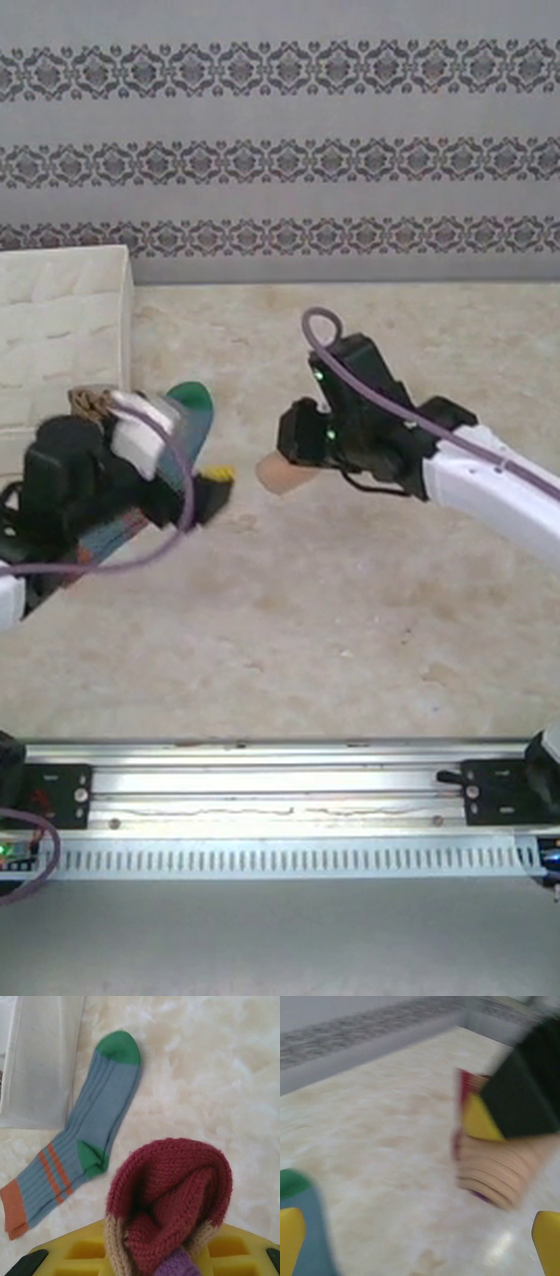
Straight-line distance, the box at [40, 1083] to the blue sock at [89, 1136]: 0.09 m.
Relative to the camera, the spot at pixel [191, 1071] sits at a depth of 0.27 m.
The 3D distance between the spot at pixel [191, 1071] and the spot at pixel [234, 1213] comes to 0.16 m.
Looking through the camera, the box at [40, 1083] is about 0.29 m away.
